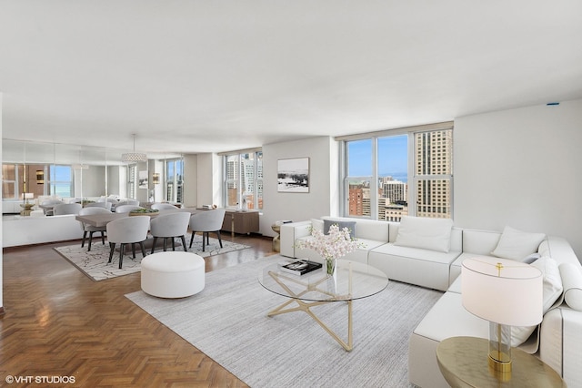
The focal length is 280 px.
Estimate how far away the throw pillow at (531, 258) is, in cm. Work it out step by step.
Opposite edges: (524, 263), (539, 253)
Actual size ≈ 16.2 cm
Apparent size = √((539 - 524)² + (263 - 253)²) = 18 px
Distance = focal length × actual size / apparent size = 280 × 16.2 / 18 = 252.0 cm
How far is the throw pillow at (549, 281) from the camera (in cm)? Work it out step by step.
Opposite edges: (539, 257), (552, 306)
Actual size ≈ 30.0 cm
Apparent size = √((552 - 539)² + (306 - 257)²) = 51 px
Distance = focal length × actual size / apparent size = 280 × 30.0 / 51 = 164.7 cm
